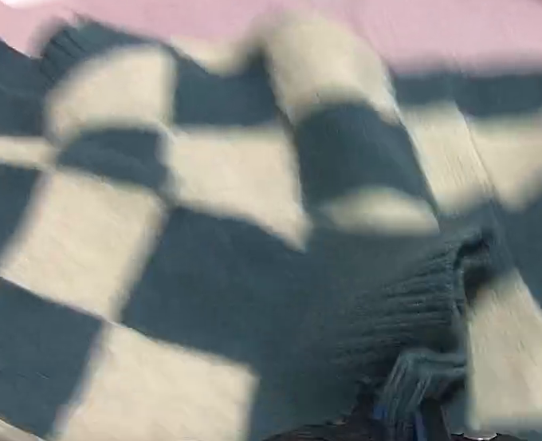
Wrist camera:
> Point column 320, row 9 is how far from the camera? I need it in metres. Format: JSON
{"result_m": 0.298}
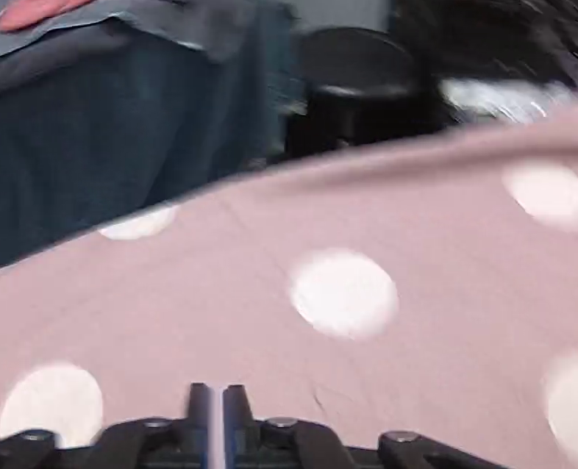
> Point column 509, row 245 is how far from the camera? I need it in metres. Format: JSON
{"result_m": 0.391}
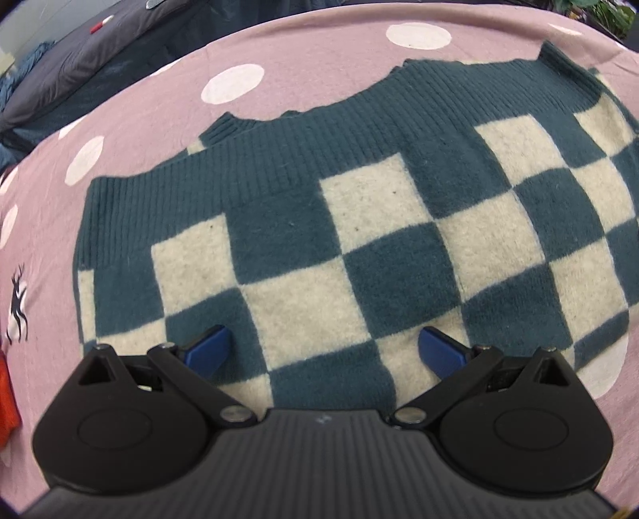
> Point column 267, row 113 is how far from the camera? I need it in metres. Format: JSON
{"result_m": 0.239}
